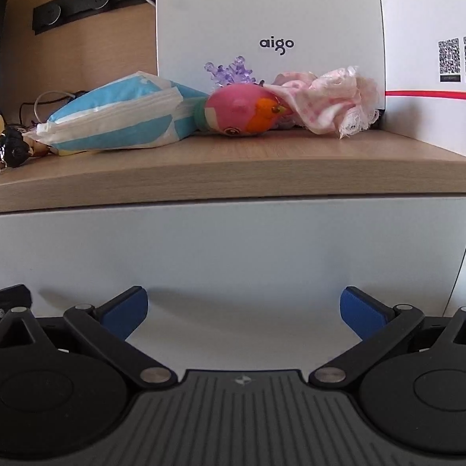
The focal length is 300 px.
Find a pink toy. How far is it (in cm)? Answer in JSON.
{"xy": [239, 109], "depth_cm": 16.8}
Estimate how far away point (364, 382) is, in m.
0.052
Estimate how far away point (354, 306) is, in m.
0.114
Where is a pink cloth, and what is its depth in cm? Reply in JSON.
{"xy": [338, 102], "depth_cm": 16.7}
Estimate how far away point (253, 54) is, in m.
0.220
